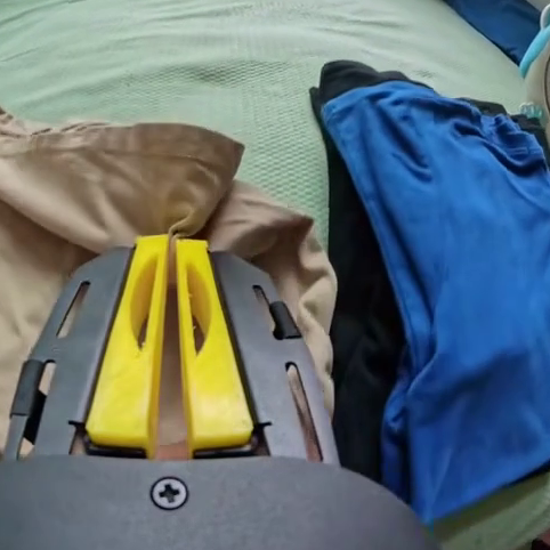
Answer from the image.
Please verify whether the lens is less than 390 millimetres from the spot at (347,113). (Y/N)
Y
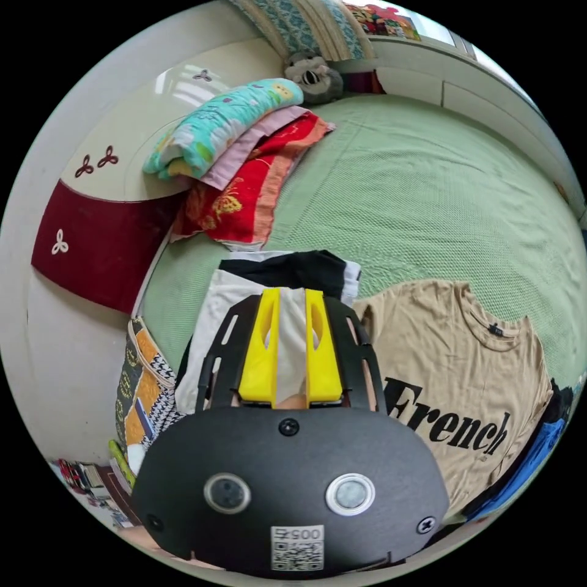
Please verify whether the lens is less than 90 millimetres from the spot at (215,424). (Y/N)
Y
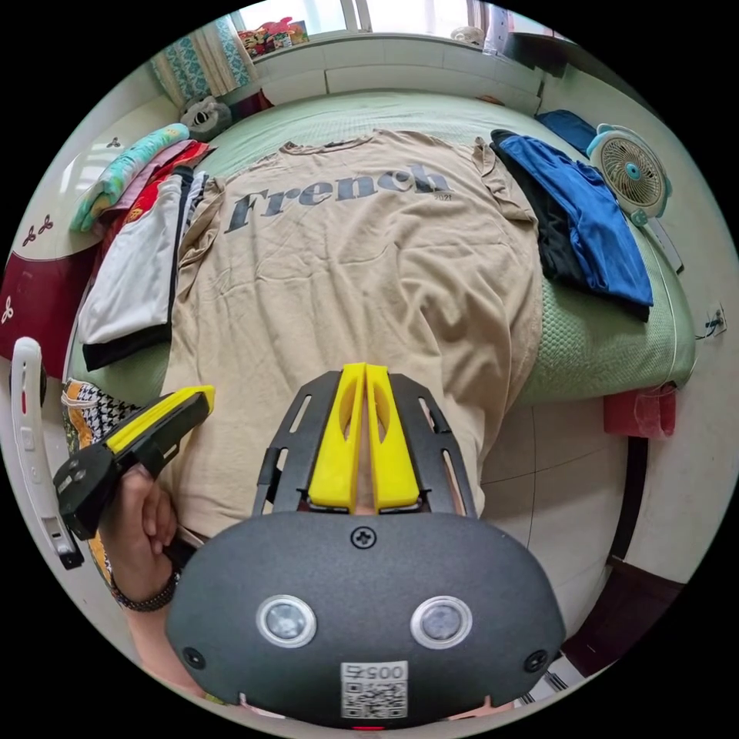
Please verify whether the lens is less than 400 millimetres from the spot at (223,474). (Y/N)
Y
